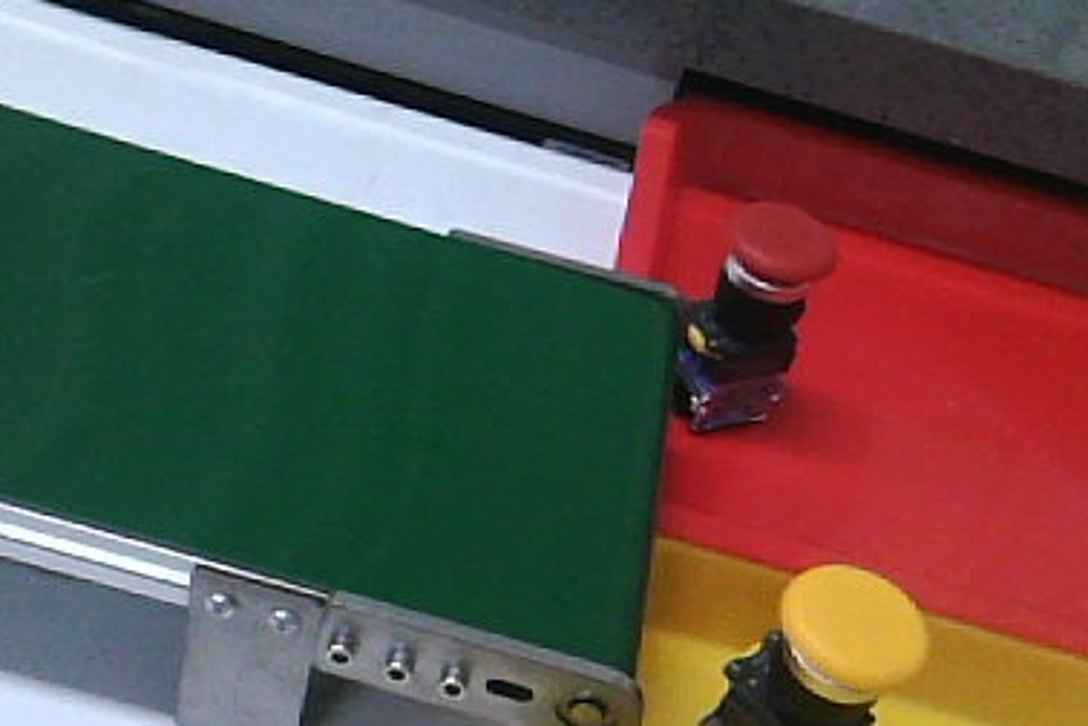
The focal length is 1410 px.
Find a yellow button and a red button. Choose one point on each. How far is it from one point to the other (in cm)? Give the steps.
Yellow button: at (853, 629), depth ≈ 35.4 cm
Red button: at (781, 243), depth ≈ 46.1 cm
Offset across the image ≈ 11.7 cm
Depth offset = 46.1 - 35.4 = 10.7 cm
Distance = √(offset across the image² + depth offset²) = √(11.7² + 10.7²) = 15.9 cm
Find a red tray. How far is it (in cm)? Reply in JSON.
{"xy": [1069, 416], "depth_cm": 54.9}
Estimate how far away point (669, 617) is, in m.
0.442
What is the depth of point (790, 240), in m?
0.463
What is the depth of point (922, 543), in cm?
48.7
